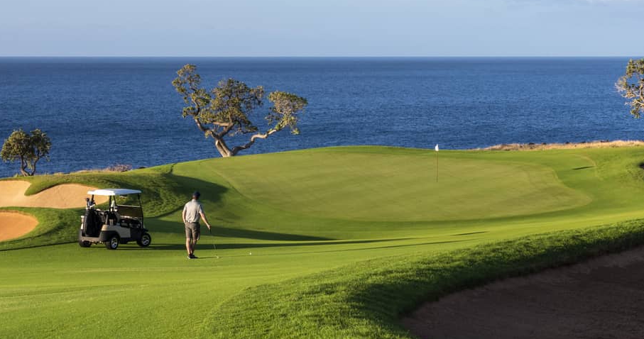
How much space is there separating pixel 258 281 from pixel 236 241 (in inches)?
421

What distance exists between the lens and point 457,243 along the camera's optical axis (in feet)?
66.7

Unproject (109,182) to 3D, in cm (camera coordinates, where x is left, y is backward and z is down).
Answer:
(829, -3292, 51)

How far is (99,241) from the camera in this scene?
23.0m

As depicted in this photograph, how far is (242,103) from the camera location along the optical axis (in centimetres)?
6437

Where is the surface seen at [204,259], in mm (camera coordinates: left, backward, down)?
(2846, -20569, 2196)

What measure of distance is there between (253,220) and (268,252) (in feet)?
25.4

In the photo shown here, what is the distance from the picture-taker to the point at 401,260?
15724 mm

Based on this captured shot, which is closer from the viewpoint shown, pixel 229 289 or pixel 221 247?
pixel 229 289

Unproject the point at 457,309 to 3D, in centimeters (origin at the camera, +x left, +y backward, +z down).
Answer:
(-209, -1323, 217)

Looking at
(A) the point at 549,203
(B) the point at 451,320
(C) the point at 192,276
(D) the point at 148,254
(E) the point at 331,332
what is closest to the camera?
(E) the point at 331,332

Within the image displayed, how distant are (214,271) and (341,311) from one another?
6.55 m

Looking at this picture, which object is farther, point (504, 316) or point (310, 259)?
point (310, 259)

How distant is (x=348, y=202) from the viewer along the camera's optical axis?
32.7 m

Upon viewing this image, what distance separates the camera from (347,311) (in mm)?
11574

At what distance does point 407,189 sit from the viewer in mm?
35109

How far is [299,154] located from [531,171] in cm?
1168

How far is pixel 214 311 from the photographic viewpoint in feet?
37.8

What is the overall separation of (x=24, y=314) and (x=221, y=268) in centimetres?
703

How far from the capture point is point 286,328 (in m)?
10.7

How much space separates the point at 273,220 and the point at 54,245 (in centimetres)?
837

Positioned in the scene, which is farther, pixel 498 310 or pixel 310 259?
pixel 310 259

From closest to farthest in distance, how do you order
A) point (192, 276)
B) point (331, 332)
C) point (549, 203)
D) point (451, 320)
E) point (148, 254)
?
point (331, 332) → point (451, 320) → point (192, 276) → point (148, 254) → point (549, 203)
